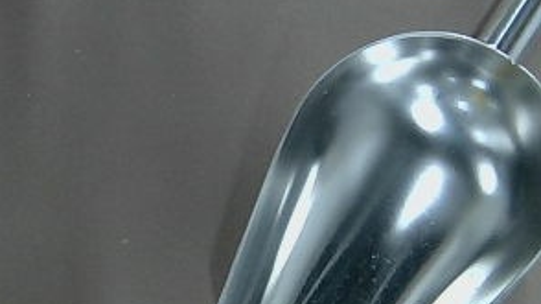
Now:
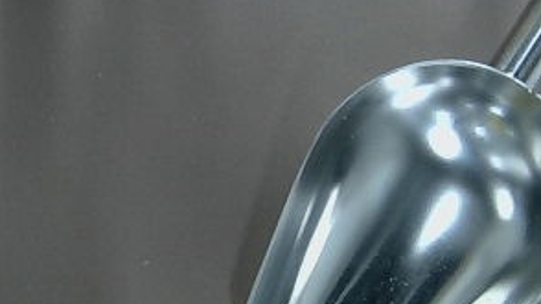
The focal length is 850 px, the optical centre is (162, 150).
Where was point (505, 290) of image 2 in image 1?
[488, 265]
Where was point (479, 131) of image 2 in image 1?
[462, 105]
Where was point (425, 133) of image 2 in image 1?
[408, 107]
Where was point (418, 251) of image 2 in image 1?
[400, 227]
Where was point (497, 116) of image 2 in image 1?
[480, 90]
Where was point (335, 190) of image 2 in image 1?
[316, 166]
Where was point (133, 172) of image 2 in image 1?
[111, 150]
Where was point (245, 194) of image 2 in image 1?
[225, 172]
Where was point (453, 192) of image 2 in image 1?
[436, 167]
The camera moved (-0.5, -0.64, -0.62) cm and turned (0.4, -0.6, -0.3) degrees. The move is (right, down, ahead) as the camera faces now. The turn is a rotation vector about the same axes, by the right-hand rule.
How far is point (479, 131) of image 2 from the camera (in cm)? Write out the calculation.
Same point in image 1: (462, 105)
Lens distortion: small
With the camera's turn undone = (462, 105) rotated by (-0.4, 0.6, 0.3) degrees = (472, 112)
Disparity in y = 112 - 131 = -19 px
Pixels from centre = 112 - 150 = -38 px
Depth = (focal length * move down - pixels from centre * move ahead) / disparity = (850 * (-0.64) - (-38) * (-0.62)) / (-19) = (-544 - 23.56) / (-19) = -567.56 / (-19) = 29.9 cm
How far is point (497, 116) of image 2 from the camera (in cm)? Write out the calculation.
Same point in image 1: (480, 90)
Lens distortion: small
With the camera's turn undone = (480, 90) rotated by (-0.4, 0.6, 0.3) degrees = (490, 97)
Disparity in y = 97 - 116 = -19 px
Pixels from centre = 97 - 150 = -53 px
Depth = (focal length * move down - pixels from centre * move ahead) / disparity = (850 * (-0.64) - (-53) * (-0.62)) / (-19) = (-544 - 32.86) / (-19) = -576.86 / (-19) = 30.4 cm
